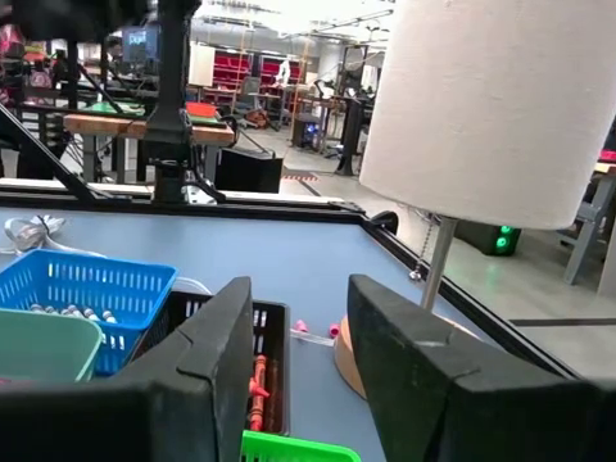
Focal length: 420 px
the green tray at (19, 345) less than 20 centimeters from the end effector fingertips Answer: no
